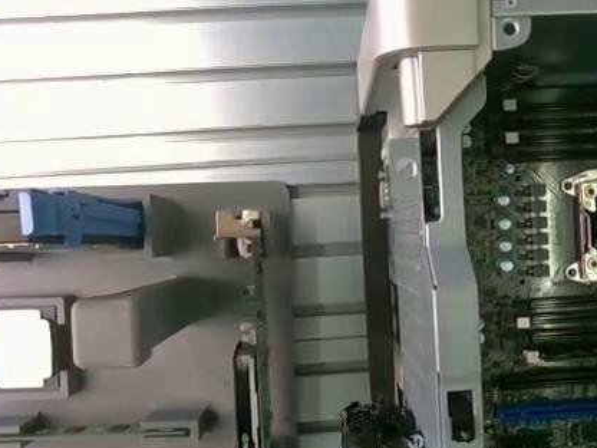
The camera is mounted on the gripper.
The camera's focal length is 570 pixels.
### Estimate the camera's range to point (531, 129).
Approx. 35.0 cm

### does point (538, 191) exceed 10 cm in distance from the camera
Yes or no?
Yes

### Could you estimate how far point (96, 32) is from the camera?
Approx. 38.8 cm

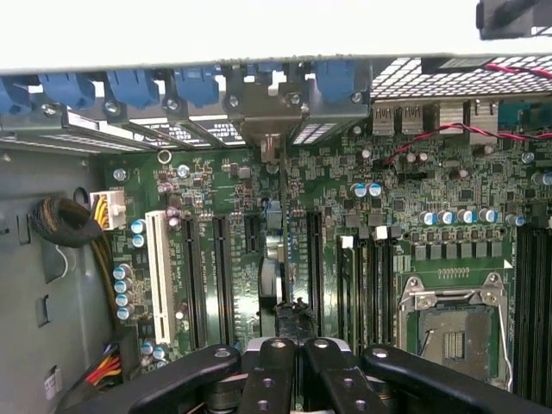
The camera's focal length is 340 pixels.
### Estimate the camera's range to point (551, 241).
Approx. 22.7 cm

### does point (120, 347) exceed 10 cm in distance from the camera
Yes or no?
Yes

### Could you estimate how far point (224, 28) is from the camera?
Approx. 7.2 cm

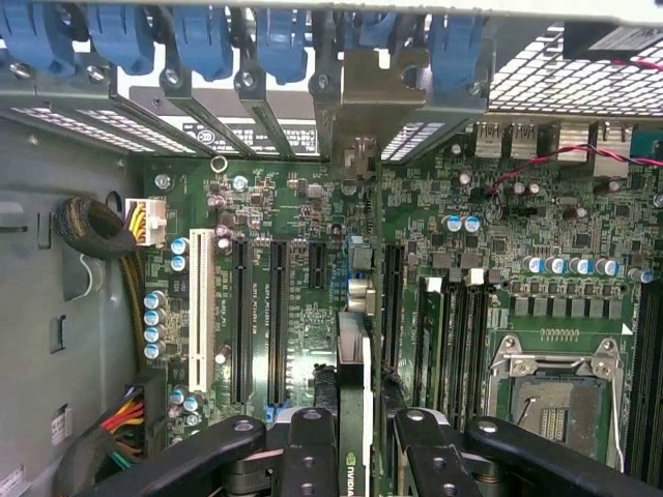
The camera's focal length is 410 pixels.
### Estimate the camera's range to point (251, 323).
Approx. 22.4 cm

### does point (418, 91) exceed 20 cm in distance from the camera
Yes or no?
No

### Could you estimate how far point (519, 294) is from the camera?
Approx. 22.3 cm

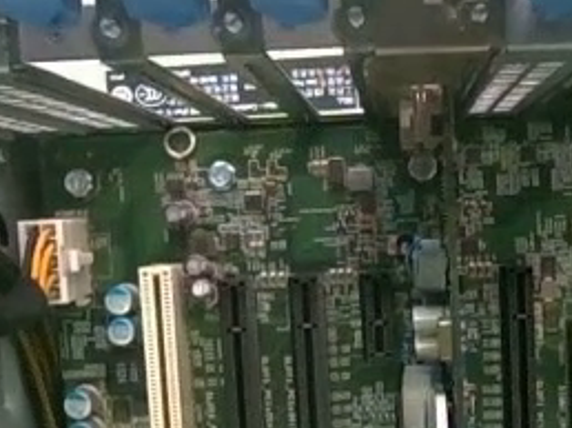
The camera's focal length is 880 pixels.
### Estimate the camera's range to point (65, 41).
Approx. 15.8 cm

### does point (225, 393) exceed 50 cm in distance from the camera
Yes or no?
No

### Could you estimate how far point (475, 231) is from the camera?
Approx. 25.2 cm

